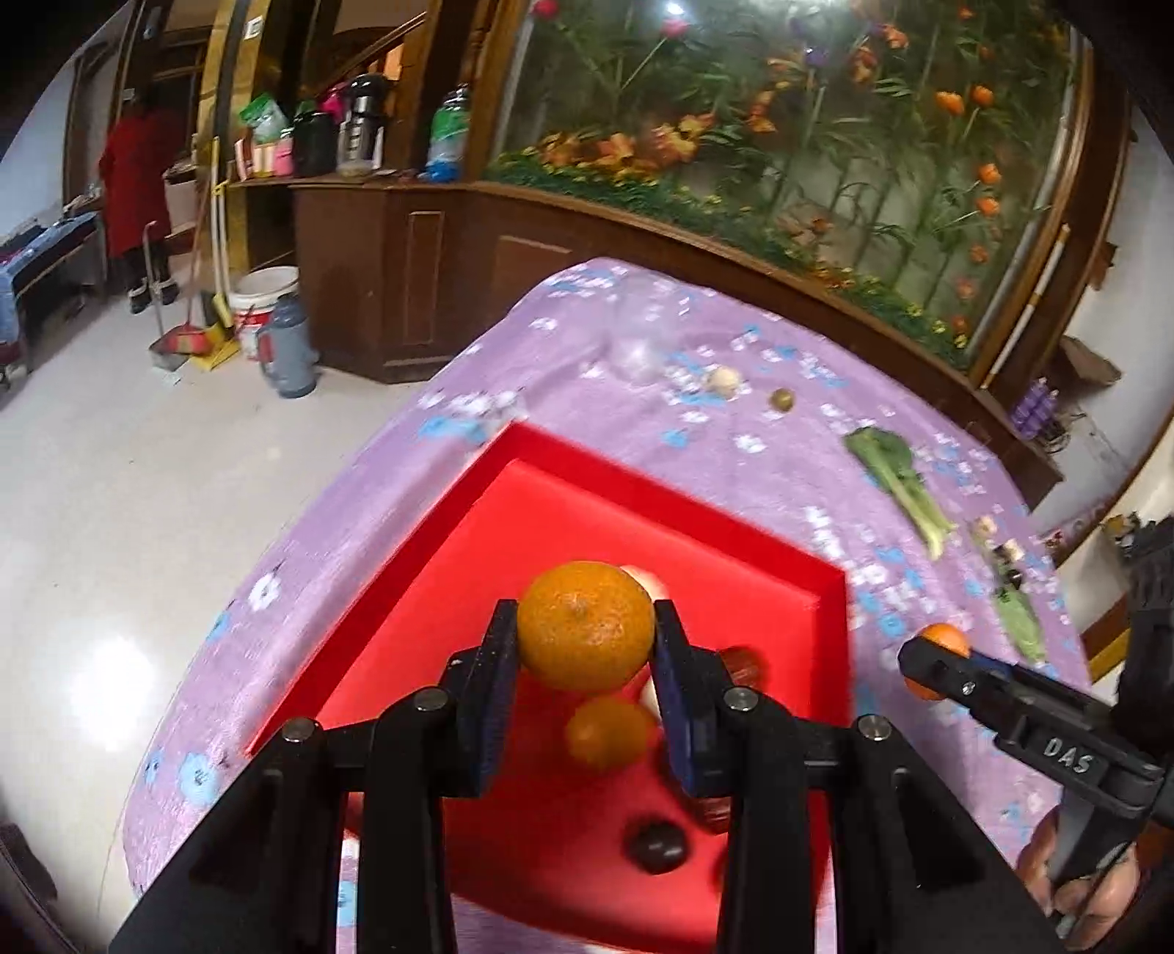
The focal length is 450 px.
object width the orange at pixel <585, 617>: 0.033 m
farther item, the orange at pixel <585, 617> vs the dark round fruit at pixel <658, 849>: the dark round fruit
